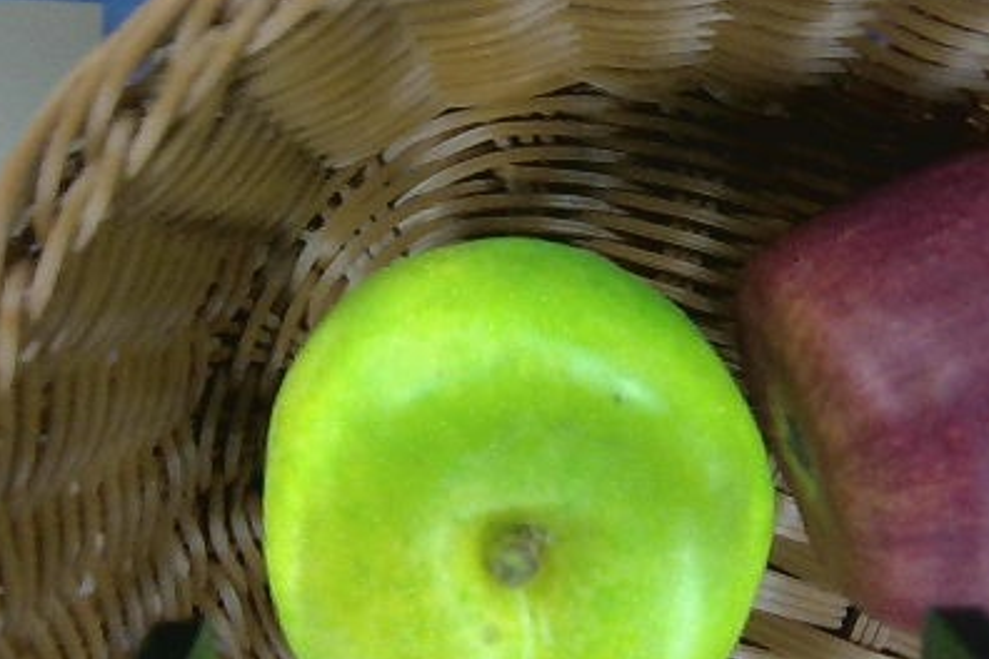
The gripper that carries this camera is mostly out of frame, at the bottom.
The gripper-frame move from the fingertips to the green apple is 1 cm to the left, 2 cm up and 0 cm forward.
